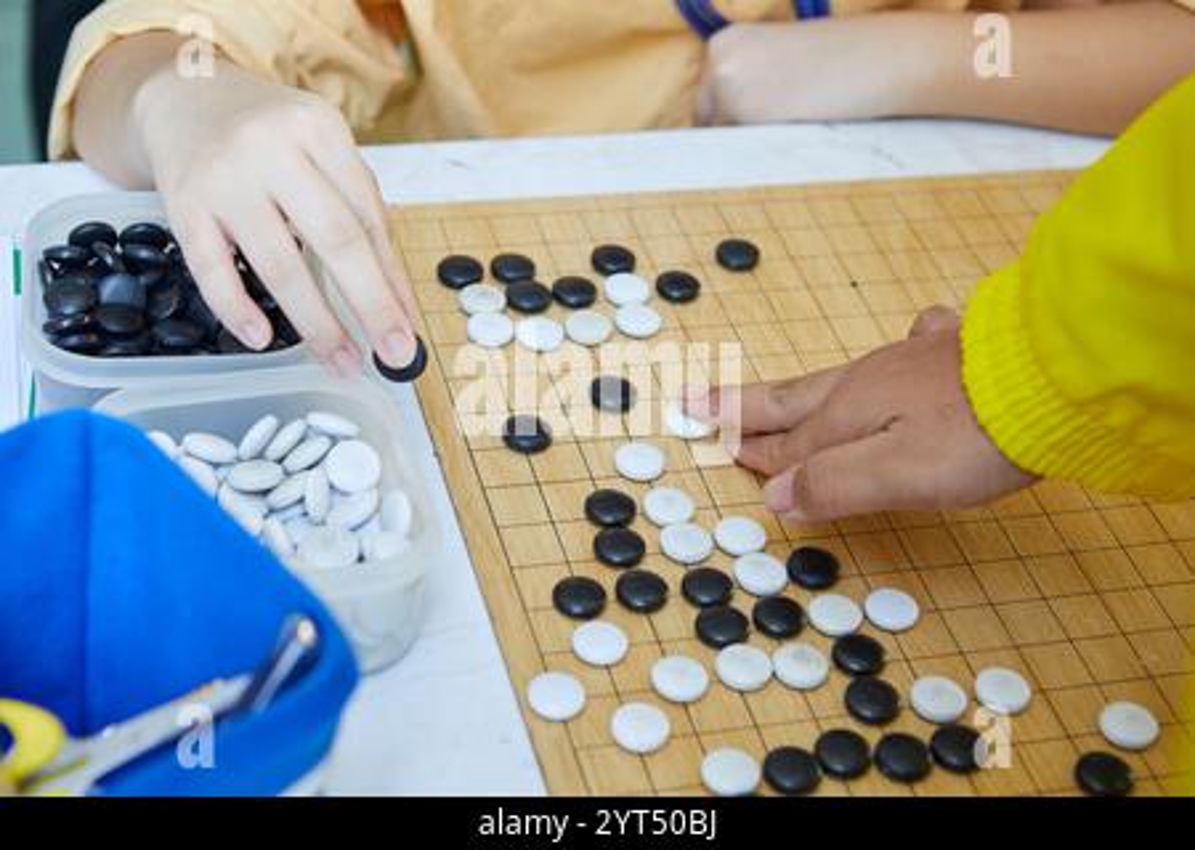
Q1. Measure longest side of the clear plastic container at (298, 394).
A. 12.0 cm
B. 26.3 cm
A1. A. 12.0 cm

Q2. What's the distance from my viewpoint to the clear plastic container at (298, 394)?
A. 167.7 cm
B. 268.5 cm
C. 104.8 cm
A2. C. 104.8 cm

